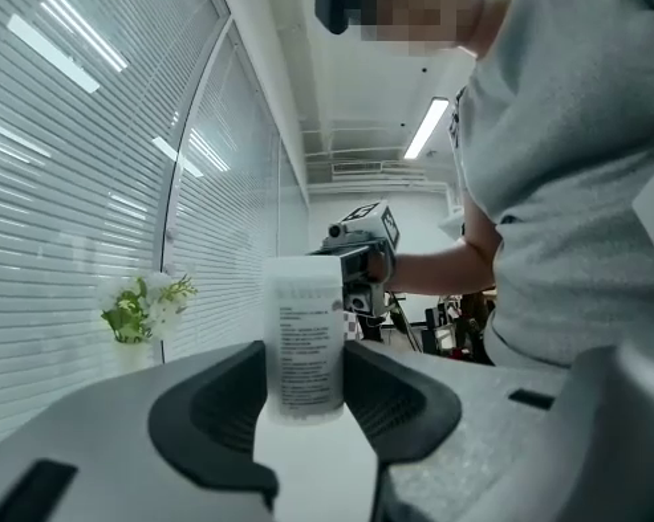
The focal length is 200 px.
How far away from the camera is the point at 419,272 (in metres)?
0.318

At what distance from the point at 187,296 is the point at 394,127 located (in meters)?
3.847

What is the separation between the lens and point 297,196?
2.664m

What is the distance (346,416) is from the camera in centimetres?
38.9

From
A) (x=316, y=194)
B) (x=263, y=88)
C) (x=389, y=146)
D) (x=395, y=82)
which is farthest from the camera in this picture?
(x=316, y=194)

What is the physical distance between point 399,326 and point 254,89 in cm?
265.8

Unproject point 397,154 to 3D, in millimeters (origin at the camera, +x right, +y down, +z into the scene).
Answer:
(1487, -2178, 3752)

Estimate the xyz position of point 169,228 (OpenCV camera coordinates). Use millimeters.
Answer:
(-420, -84, 437)

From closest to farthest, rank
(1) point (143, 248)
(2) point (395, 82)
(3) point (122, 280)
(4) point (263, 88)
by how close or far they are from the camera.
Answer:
(3) point (122, 280), (1) point (143, 248), (4) point (263, 88), (2) point (395, 82)

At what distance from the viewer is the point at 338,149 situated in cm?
356.8

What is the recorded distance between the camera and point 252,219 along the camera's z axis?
42.13 inches

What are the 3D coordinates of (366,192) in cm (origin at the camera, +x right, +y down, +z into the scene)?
(92.7, -155.3, 441.9)

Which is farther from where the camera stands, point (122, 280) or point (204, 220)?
point (204, 220)

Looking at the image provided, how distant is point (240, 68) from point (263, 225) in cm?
99.5

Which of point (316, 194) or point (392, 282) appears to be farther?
point (316, 194)

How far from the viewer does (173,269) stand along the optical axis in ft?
1.491

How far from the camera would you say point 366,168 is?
3.863 metres

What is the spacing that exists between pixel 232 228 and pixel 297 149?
2.423 metres

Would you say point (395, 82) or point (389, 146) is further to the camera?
point (389, 146)

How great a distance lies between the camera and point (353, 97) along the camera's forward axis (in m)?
2.369

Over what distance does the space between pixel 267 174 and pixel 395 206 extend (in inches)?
144.71

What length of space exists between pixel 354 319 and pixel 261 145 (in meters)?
1.587

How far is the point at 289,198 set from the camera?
214.7 centimetres
